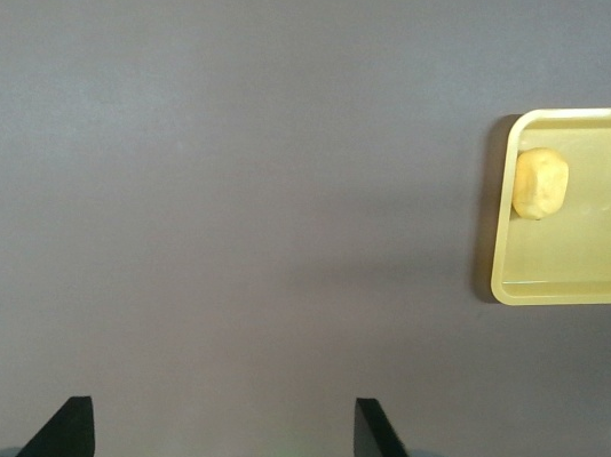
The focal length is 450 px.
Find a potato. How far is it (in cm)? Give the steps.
Location: (540, 184)
Opposite edges: (535, 220), (545, 147)
Apparent size = √((545 - 535)² + (220 - 147)²) = 74 px
True size ≈ 9.3 cm
Depth = focal length · true size / apparent size = 450 · 9.3 / 74 = 56.6 cm
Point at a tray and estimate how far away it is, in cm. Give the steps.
Location: (558, 261)
Opposite edges: (552, 109), (552, 304)
Apparent size = 304 - 109 = 195 px
True size ≈ 26.0 cm
Depth = focal length · true size / apparent size = 450 · 26.0 / 195 = 60.0 cm
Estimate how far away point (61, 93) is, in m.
0.556
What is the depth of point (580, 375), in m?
0.647
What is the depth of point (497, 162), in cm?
57.7
